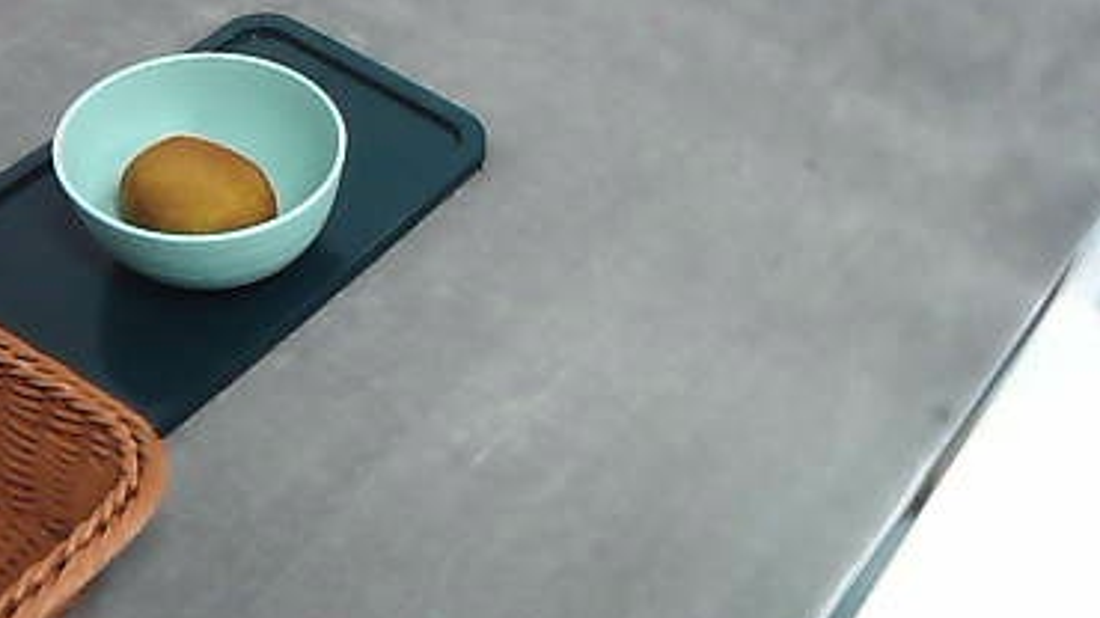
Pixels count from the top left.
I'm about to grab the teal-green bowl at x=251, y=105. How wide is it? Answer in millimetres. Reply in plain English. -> It's about 117 millimetres across.
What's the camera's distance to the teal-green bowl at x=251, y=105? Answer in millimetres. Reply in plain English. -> The teal-green bowl at x=251, y=105 sits about 609 millimetres away.
